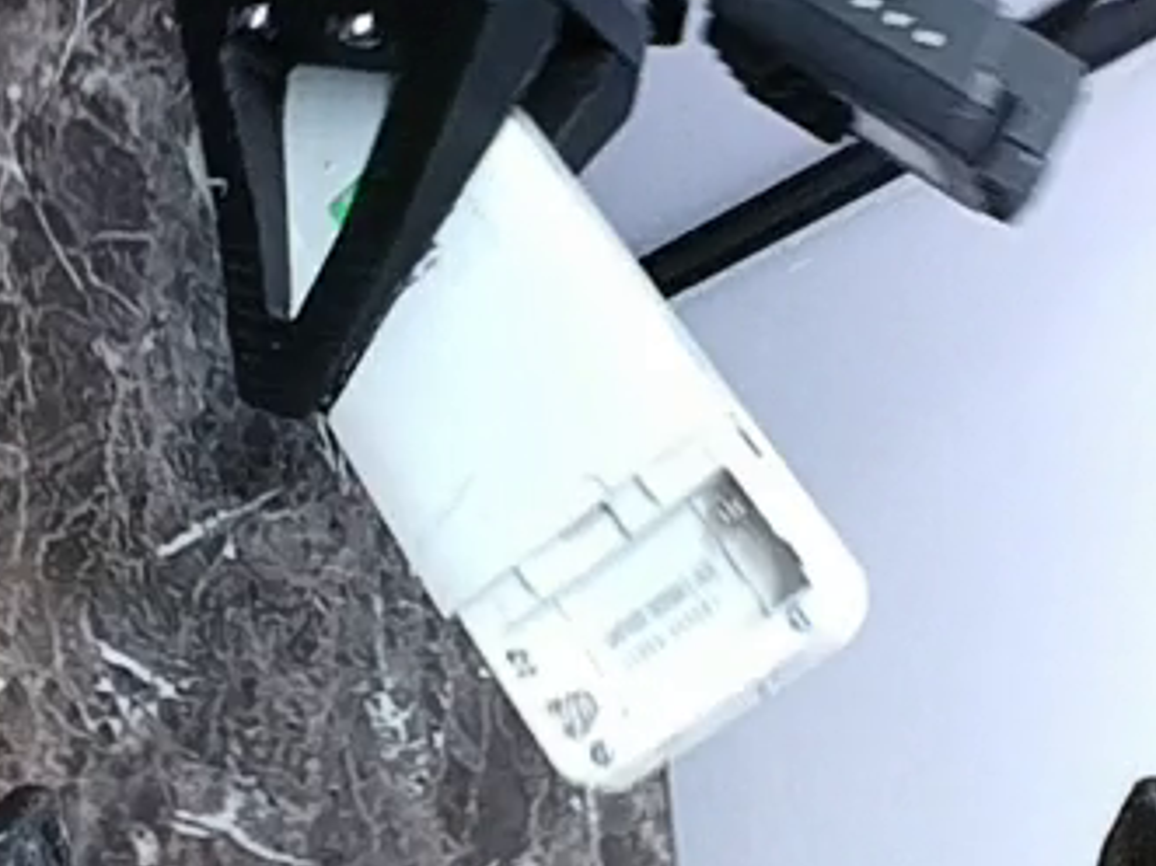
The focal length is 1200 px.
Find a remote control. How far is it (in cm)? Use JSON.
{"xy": [591, 441], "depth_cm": 17.2}
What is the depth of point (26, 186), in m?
0.490
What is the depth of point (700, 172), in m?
0.918
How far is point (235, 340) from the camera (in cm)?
19.2
